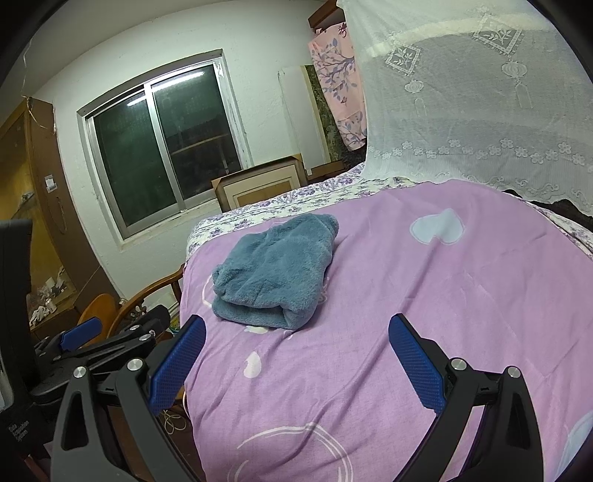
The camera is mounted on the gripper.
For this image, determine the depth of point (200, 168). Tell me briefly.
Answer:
1476mm or so.
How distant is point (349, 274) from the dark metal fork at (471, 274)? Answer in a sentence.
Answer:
I can't answer that: there isn't a dark metal fork in the photo.
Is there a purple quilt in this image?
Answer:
Yes.
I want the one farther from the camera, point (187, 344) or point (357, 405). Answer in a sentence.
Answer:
Point (357, 405) is farther.
